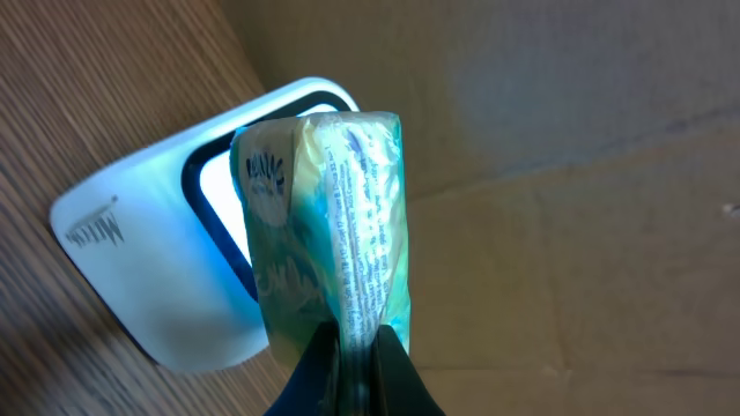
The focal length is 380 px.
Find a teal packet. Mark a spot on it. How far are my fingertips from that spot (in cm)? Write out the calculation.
Where the fingertips would meet: pixel (365, 344), depth ≈ 9.5 cm
Teal packet: pixel (317, 162), depth ≈ 7.7 cm
Ahead = object depth − fingertip depth = 7.7 − 9.5 = -1.8 cm
Right of the fingertips ≈ -1.0 cm
Down from the fingertips ≈ -4.4 cm
Straight-line distance = √(ahead² + right² + down²) = √((-1.8)² + (-1.0)² + (-4.4)²) = 4.9 cm
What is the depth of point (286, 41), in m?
0.253
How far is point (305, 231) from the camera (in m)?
0.082
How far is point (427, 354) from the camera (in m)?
0.313
